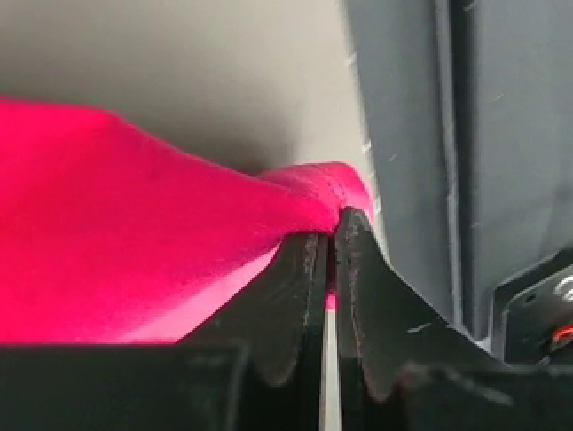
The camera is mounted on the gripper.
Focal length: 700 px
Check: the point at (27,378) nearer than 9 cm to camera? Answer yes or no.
yes
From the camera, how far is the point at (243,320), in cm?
approximately 9.0 cm
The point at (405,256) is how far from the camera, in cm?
approximately 28.3 cm
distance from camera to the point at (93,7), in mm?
approximately 153 mm
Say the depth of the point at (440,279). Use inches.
approximately 12.2 in
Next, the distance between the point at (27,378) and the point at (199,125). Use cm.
approximately 15.8 cm
